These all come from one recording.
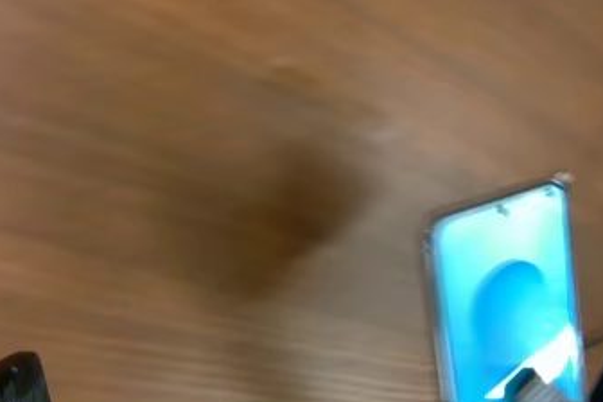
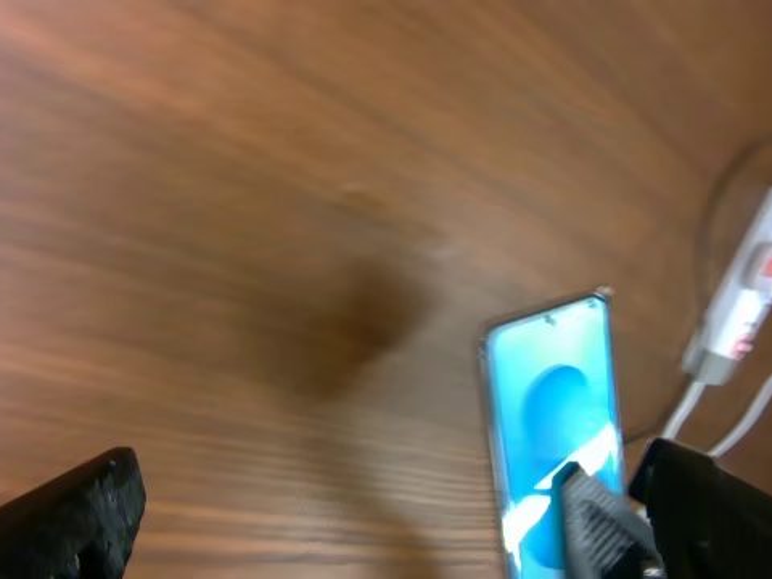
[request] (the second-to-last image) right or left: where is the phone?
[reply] right
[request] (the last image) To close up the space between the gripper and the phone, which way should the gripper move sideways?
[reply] right
